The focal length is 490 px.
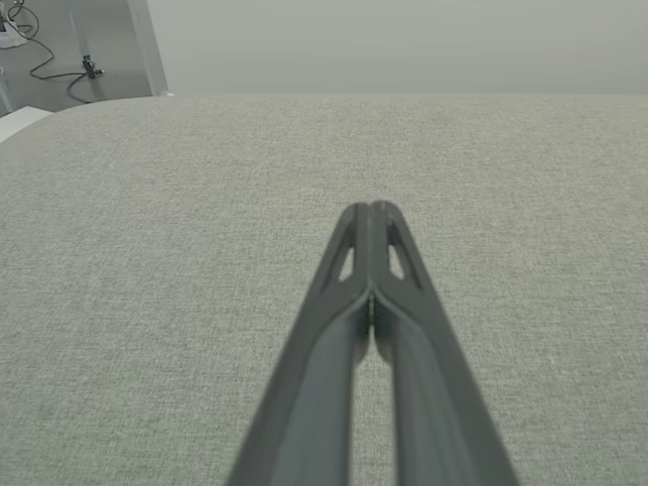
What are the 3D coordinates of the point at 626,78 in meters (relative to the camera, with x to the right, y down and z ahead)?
(0.385, -0.207, 0.571)

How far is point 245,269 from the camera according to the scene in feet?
0.867

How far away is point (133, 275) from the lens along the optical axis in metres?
0.268

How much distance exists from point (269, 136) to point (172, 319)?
17.4 cm

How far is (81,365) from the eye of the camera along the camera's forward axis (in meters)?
0.230

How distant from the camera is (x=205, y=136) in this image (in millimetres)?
375

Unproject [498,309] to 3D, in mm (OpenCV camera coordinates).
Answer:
(84, 32, 232)

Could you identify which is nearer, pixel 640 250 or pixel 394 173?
pixel 640 250

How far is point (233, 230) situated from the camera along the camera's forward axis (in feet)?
0.944

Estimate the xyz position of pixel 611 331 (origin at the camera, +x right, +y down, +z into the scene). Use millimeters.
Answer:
(131, 41, 217)

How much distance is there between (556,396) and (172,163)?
27.8 cm

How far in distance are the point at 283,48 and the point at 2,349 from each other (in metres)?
0.456

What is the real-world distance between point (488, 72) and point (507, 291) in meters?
0.427

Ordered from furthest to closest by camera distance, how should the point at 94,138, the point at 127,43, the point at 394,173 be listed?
the point at 127,43
the point at 94,138
the point at 394,173

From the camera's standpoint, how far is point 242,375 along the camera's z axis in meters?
0.220

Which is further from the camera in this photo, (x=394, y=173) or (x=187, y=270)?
(x=394, y=173)

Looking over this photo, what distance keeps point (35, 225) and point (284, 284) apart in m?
0.170

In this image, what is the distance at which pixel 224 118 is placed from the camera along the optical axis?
40.1 cm

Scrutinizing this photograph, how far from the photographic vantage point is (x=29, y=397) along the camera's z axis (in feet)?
0.720

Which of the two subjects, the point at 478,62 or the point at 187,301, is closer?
the point at 187,301

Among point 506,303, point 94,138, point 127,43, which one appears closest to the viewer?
point 506,303

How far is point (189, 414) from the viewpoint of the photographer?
209mm

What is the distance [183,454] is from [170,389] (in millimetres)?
30
